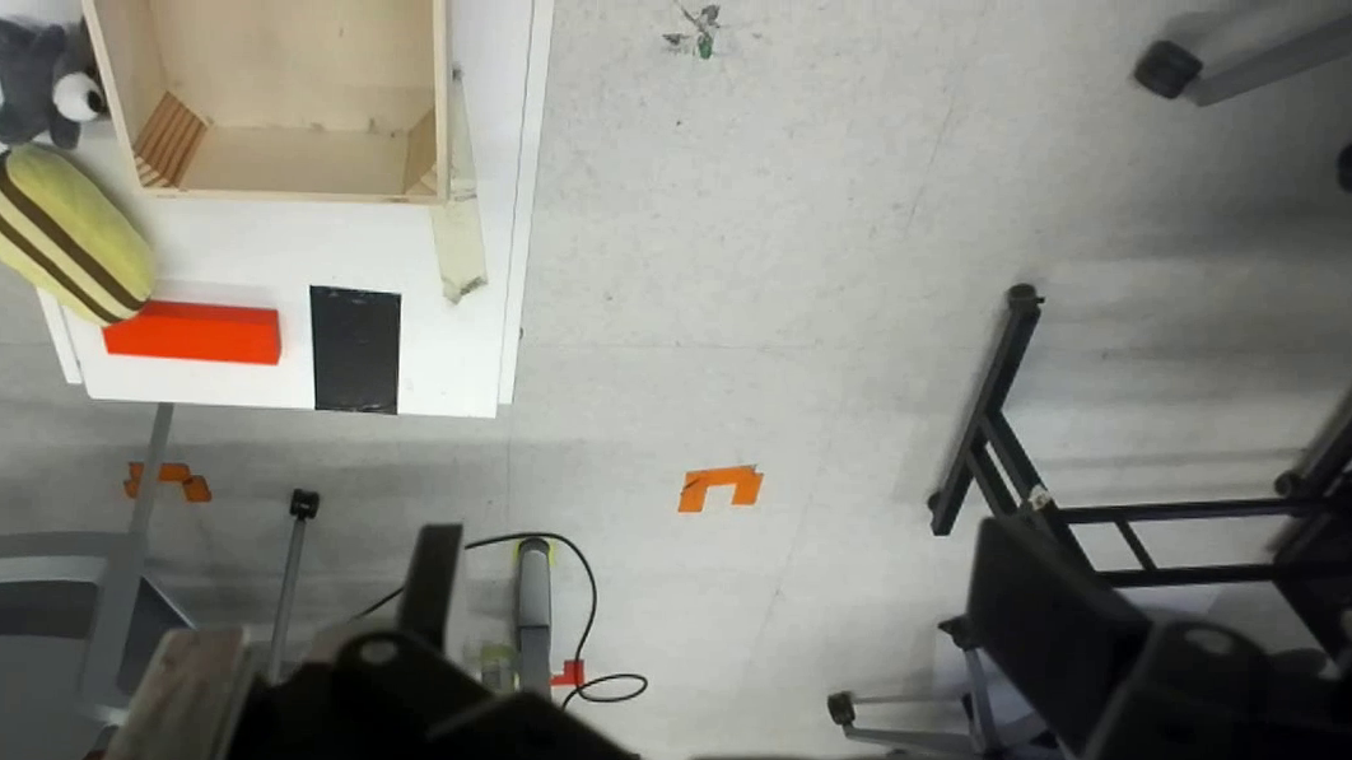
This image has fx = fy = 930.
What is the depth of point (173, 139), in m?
0.398
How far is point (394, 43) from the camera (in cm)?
40.7
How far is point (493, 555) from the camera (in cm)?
179.5
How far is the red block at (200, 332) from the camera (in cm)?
47.9
